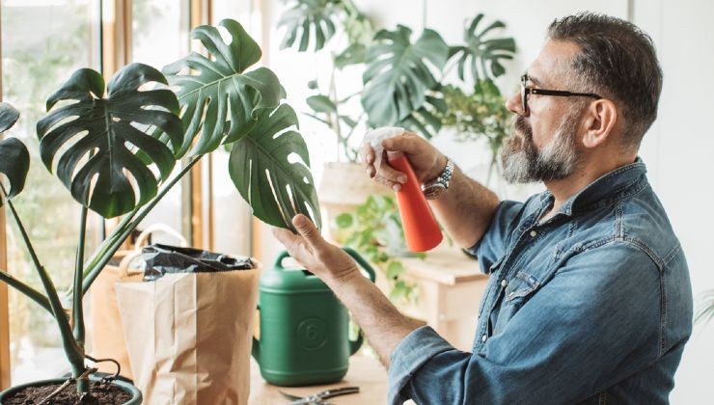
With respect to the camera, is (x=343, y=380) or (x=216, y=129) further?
(x=343, y=380)

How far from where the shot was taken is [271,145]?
1.38 m

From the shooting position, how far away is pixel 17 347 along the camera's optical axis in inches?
75.4

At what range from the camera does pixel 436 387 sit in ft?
3.82

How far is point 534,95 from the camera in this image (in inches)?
56.2

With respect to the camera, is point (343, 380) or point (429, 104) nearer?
point (343, 380)

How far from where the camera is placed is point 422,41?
2752 mm

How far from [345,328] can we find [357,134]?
6.13ft

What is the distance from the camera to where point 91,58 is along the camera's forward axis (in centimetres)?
217

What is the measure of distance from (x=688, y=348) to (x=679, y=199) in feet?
1.53

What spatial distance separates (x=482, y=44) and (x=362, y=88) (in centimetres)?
81

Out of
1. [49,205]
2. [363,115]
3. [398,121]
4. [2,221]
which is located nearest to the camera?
[2,221]

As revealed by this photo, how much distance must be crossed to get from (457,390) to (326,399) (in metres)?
0.50

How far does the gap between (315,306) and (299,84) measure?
217 centimetres

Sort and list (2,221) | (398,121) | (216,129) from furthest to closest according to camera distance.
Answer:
(398,121) > (2,221) > (216,129)

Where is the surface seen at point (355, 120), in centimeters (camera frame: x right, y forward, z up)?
(-1, 347, 39)

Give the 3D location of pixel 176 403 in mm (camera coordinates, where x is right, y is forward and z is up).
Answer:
(-327, 1335, -364)

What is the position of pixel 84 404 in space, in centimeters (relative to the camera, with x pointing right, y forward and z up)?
(-44, 119, -33)

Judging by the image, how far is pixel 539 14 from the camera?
2.74 m

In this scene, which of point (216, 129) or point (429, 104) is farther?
point (429, 104)

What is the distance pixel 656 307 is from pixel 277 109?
0.74 m

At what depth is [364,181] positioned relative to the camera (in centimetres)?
284

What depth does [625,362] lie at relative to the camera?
1146mm
